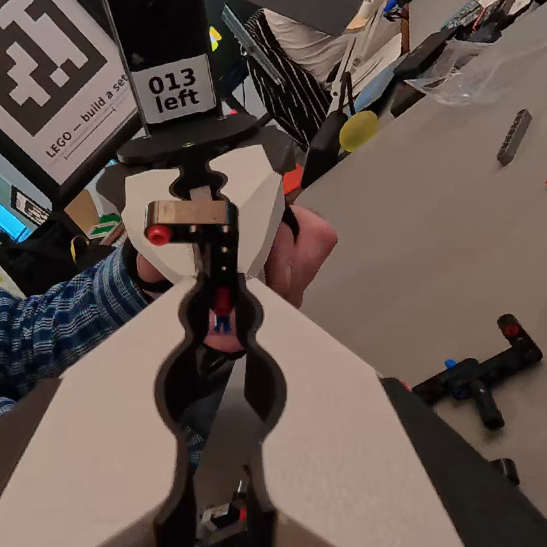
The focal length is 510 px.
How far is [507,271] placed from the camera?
0.947 feet

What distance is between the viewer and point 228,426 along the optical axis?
36.6 centimetres

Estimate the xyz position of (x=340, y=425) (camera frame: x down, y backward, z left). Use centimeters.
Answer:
(2.6, -8.3, -1.1)

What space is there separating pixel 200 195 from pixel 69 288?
0.686 feet

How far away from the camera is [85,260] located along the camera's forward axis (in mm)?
1669

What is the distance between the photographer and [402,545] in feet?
0.213

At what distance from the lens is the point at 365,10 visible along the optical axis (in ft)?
3.059

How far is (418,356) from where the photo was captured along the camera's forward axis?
0.283m

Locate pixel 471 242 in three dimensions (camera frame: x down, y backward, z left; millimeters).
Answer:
(-15, -334, -119)

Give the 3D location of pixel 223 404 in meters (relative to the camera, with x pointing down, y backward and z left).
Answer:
(0.108, -0.402, 0.043)

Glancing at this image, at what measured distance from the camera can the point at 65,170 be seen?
0.713 m

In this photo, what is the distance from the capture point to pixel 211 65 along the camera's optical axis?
27.1 centimetres

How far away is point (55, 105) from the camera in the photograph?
2.316 ft
